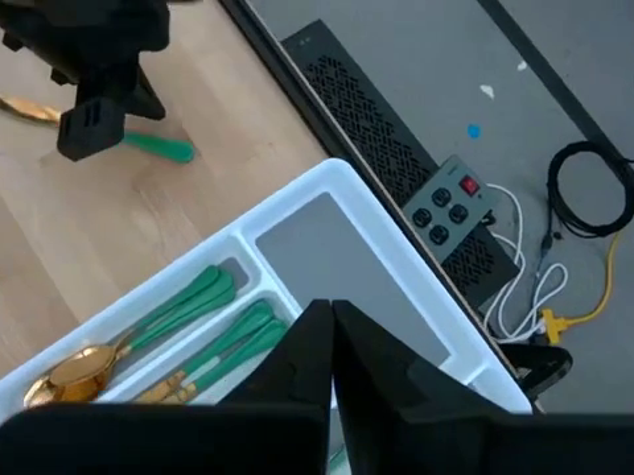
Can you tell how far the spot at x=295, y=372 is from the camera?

approx. 2.6 inches

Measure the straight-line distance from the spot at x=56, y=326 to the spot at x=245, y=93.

approx. 11.9 inches

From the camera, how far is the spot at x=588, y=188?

approx. 59.5 inches

